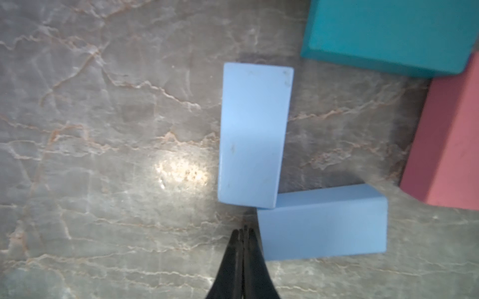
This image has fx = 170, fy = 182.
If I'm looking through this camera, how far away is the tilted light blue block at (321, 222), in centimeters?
Estimated at 8.1 cm.

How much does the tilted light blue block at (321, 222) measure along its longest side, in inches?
It's about 2.4 in long.

